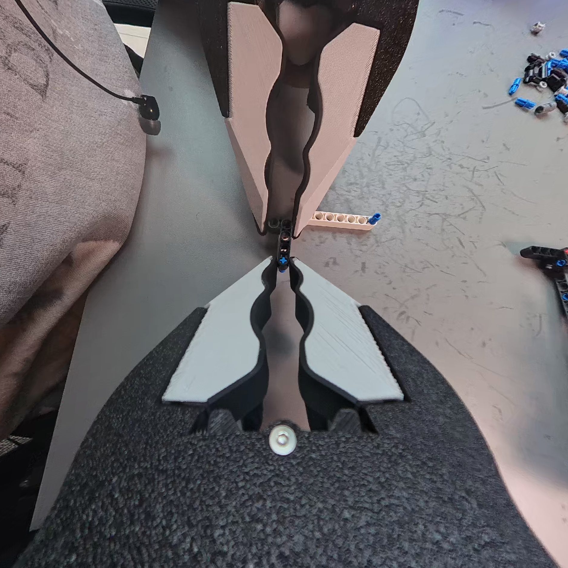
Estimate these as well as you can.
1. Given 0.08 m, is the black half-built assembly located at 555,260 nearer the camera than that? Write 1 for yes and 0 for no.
0
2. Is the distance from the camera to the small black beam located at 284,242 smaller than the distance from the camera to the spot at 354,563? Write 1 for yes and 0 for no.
0
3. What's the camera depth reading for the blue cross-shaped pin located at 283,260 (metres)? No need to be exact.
0.14 m
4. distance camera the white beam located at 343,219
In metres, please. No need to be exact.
0.18 m
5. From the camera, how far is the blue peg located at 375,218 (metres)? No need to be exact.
0.17 m
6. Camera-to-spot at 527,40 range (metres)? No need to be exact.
0.25 m
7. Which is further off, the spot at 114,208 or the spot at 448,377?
the spot at 448,377
